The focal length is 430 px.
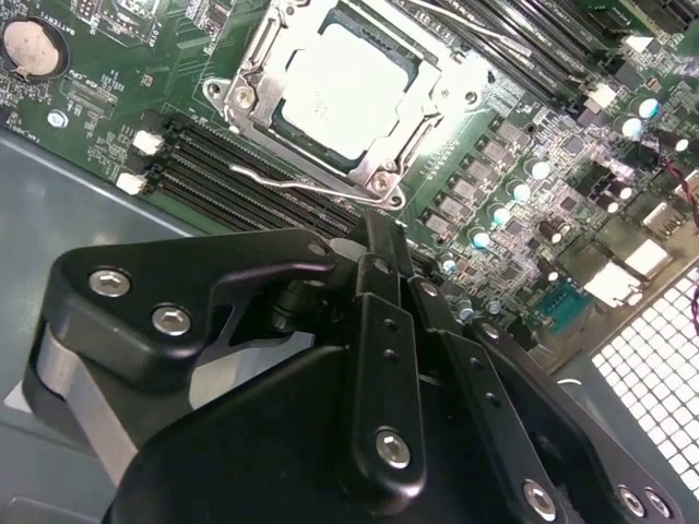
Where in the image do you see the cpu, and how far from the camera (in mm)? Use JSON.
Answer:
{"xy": [346, 90], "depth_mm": 179}

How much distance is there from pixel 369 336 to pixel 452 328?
0.033 m

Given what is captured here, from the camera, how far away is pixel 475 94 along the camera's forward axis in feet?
0.616

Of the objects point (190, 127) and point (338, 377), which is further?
point (190, 127)

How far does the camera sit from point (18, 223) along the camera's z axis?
0.202m

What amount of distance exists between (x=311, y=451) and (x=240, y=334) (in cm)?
4.4

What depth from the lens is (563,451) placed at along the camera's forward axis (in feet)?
0.302

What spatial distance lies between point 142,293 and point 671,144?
0.223 m

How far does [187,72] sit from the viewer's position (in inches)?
7.13

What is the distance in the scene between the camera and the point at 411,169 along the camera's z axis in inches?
8.00

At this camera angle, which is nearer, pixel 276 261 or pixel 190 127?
pixel 276 261

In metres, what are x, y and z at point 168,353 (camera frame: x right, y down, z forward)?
(-0.027, 0.014, 0.065)

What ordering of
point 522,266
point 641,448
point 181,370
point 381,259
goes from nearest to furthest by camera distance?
1. point 181,370
2. point 381,259
3. point 641,448
4. point 522,266

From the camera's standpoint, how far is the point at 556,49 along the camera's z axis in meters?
0.178

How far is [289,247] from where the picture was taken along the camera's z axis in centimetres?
10.6

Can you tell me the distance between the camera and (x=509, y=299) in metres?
0.241

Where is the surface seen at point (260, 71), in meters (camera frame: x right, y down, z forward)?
(-0.036, -0.077, 0.176)

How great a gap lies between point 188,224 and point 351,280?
0.413 feet

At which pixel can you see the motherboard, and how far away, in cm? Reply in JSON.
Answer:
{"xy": [524, 163], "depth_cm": 20.3}
